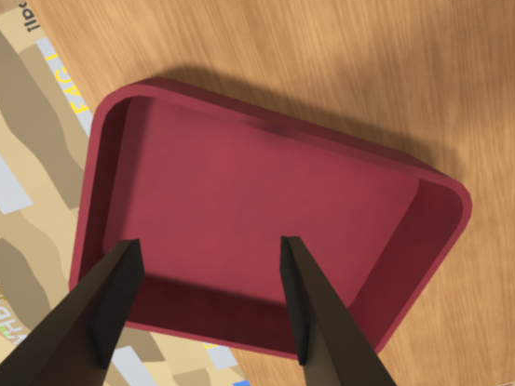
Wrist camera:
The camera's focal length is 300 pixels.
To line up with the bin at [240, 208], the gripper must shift right.
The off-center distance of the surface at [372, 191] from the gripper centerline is 13 centimetres to the right.
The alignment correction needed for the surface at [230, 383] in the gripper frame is 0 centimetres to the right and 30 centimetres down.
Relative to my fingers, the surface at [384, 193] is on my right.
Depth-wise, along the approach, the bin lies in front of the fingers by 14 centimetres.
